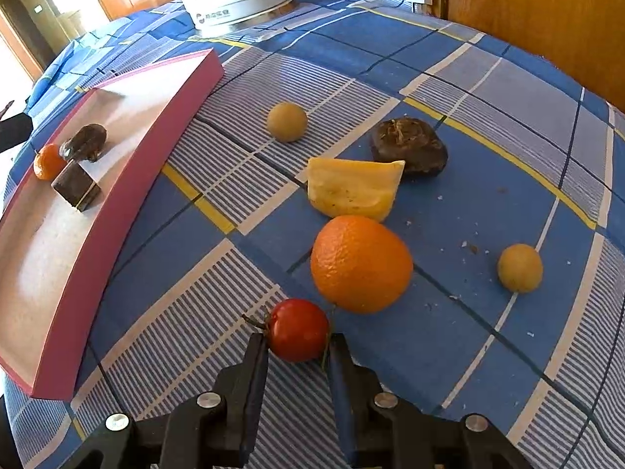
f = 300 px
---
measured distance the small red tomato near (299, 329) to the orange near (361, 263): 3 centimetres
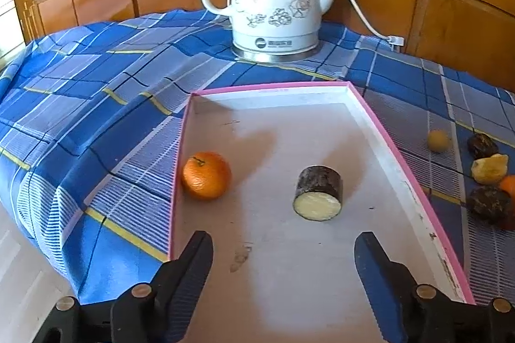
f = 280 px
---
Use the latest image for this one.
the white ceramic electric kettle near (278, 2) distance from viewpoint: 36 centimetres
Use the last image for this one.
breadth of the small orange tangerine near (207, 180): 4 centimetres
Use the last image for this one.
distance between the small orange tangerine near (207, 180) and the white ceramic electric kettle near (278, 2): 29 centimetres
